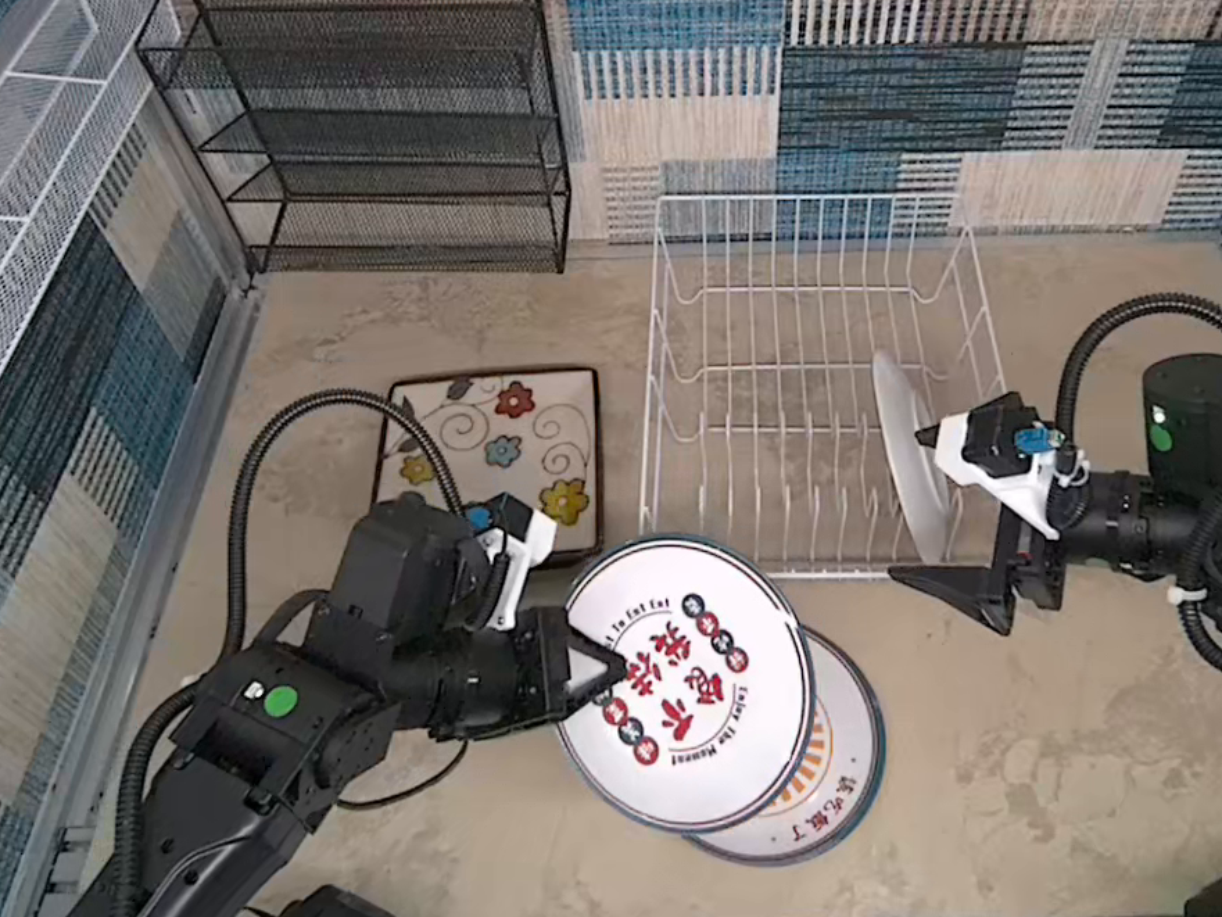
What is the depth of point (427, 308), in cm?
117.8
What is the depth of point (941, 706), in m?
0.89
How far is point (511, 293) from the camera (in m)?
1.19
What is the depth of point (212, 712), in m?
0.50
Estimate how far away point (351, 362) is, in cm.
113.7
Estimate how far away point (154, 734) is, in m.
0.50
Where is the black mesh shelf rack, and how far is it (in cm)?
(351, 115), 111.7 cm
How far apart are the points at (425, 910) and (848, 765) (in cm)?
34.1
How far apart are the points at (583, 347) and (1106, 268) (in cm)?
61.4
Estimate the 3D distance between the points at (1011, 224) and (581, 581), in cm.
77.0
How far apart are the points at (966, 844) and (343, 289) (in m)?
0.86
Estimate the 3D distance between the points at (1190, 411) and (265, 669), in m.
0.49
